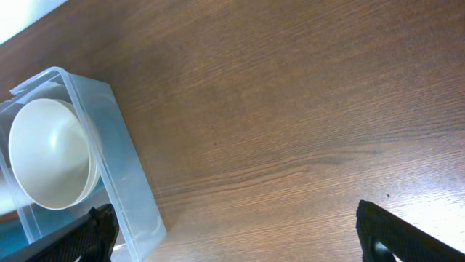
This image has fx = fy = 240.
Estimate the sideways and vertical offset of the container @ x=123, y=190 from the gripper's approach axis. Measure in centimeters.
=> 16 cm to the left and 15 cm down
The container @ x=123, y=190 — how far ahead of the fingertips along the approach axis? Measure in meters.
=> 0.21 m
